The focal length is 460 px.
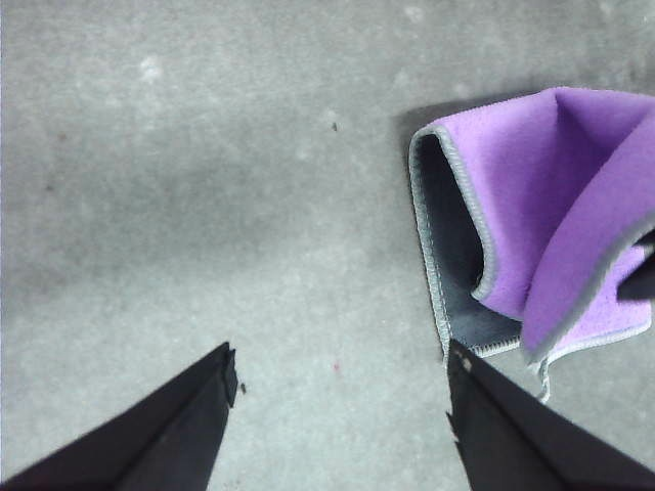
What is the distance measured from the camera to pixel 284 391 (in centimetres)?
21.4

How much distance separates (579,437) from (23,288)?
190 mm

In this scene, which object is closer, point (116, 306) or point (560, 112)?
point (116, 306)

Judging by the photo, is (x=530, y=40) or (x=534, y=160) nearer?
(x=534, y=160)

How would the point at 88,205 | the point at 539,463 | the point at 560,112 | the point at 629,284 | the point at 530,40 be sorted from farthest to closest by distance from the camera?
the point at 530,40, the point at 560,112, the point at 629,284, the point at 88,205, the point at 539,463

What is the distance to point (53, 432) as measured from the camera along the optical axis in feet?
0.598

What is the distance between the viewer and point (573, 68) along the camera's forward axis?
0.878ft

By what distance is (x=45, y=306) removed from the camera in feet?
0.592

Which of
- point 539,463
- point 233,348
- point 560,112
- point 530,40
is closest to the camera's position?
point 539,463

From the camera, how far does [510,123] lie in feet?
0.720

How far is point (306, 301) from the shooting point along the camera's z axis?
0.712 feet

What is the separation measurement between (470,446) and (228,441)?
133 millimetres

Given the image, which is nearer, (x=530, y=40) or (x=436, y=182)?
(x=436, y=182)

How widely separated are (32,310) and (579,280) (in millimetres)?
203

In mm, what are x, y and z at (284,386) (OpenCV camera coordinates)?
(-26, 65, 214)

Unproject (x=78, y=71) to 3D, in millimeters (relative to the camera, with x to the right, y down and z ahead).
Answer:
(-103, -68, 183)

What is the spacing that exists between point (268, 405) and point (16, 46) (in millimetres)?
177

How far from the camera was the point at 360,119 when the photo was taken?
22.4 cm

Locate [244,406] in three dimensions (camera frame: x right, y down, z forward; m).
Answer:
(-0.043, 0.072, 0.208)

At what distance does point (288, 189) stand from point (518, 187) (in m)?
0.106

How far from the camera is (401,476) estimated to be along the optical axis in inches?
9.31

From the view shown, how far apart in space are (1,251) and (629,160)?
231 mm

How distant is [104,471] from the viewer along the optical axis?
0.071 metres
